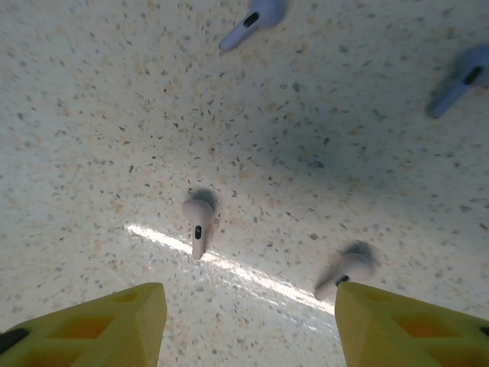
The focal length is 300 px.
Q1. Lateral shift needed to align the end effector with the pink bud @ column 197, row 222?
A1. The horizontal offset in the image from the tool tip to the pink bud @ column 197, row 222 is 25 mm to the left.

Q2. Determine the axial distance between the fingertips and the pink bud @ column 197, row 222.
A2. The approach-axis offset between the TCP and the pink bud @ column 197, row 222 is 57 mm.

